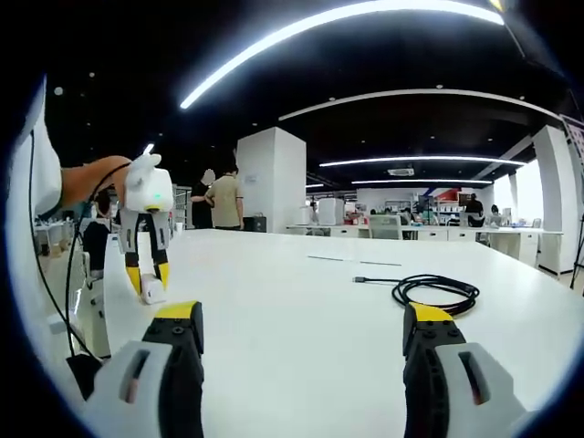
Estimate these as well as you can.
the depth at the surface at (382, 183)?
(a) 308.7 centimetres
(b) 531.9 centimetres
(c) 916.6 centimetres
(b)
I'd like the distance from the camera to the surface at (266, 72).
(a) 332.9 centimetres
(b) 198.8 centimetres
(b)
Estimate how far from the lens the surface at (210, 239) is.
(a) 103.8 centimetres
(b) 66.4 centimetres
(a)
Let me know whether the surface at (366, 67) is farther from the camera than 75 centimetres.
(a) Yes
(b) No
(a)
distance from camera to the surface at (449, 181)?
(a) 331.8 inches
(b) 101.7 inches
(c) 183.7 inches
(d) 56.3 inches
(c)
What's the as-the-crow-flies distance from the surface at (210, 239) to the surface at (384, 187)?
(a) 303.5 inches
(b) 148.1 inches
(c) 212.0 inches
(c)
